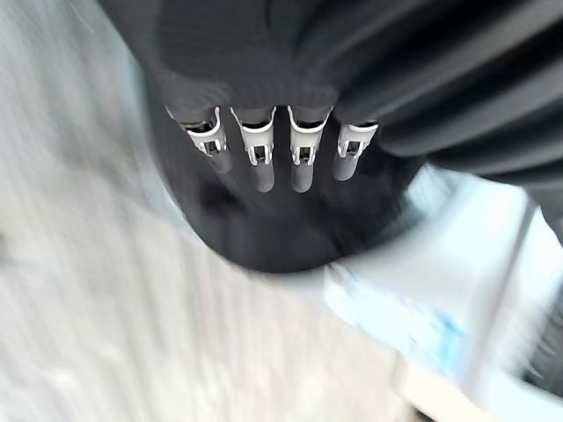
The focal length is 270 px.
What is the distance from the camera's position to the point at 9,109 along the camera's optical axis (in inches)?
16.96

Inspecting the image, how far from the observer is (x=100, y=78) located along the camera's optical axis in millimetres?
503

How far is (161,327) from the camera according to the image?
0.804m

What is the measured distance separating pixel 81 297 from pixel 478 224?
747 millimetres

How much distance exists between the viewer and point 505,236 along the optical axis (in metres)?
0.208

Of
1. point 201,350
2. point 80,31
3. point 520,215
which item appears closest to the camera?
point 520,215

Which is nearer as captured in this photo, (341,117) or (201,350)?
(341,117)

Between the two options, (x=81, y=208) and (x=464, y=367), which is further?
(x=81, y=208)

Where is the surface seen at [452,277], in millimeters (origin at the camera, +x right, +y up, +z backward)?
(146, -45, -245)

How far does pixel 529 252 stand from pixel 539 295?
0.119 feet

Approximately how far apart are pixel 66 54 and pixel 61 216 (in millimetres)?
290

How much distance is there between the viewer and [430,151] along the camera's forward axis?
76 mm

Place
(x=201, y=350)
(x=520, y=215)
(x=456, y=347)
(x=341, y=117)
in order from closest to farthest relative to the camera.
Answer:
(x=341, y=117)
(x=520, y=215)
(x=456, y=347)
(x=201, y=350)

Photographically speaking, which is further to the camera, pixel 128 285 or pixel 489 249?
pixel 128 285

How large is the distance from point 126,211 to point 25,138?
0.213 m

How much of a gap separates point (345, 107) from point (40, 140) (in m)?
0.610

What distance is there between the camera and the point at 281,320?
3.925 ft

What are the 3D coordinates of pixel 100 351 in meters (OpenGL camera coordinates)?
(-0.470, -0.313, -0.693)

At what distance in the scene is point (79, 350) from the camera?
654 millimetres

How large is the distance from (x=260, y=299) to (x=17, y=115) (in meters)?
0.849

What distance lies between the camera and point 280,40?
58 millimetres

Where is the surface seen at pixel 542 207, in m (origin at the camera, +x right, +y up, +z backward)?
(0.125, 0.009, -0.135)

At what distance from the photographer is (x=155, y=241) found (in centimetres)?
69.8
